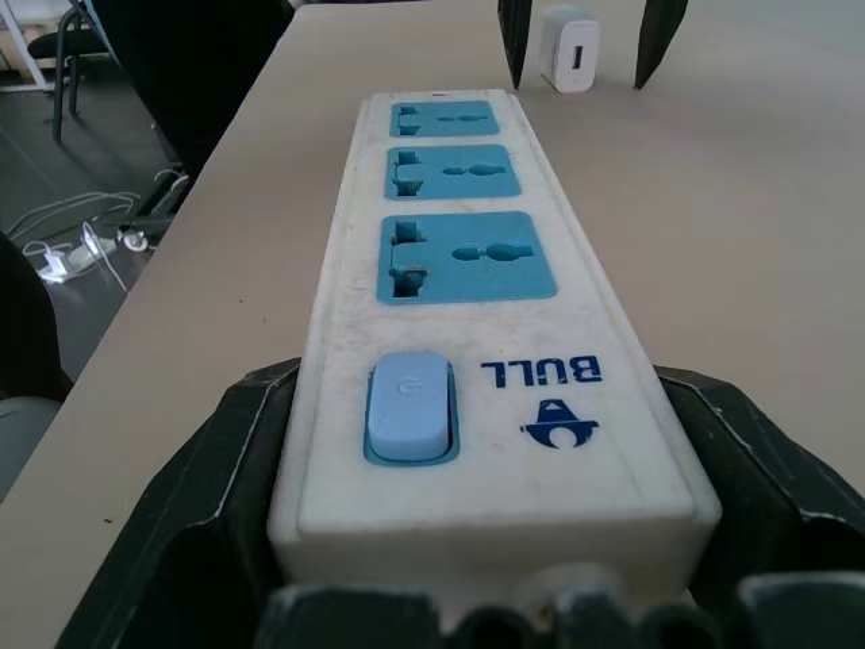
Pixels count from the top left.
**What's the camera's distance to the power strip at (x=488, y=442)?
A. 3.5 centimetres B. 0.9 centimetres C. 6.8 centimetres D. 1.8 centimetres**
C. 6.8 centimetres

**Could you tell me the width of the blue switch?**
1.0 centimetres

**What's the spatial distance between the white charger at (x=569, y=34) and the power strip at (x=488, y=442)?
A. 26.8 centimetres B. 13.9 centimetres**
A. 26.8 centimetres

